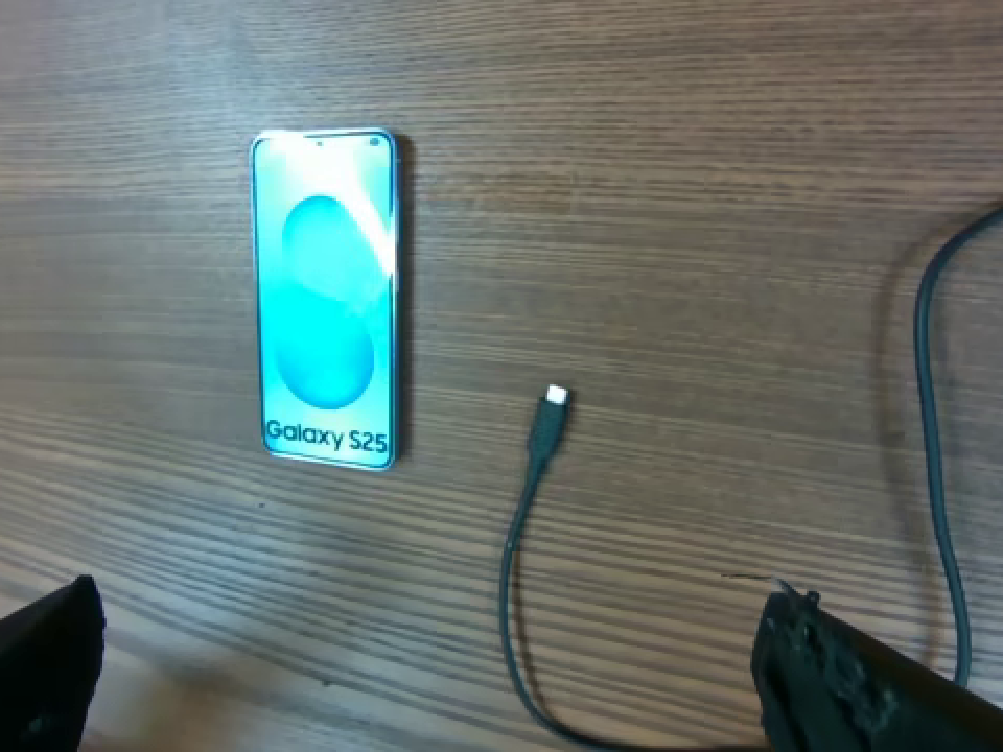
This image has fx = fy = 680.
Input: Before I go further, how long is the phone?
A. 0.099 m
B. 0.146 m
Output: B
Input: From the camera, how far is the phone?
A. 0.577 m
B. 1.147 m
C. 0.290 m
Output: C
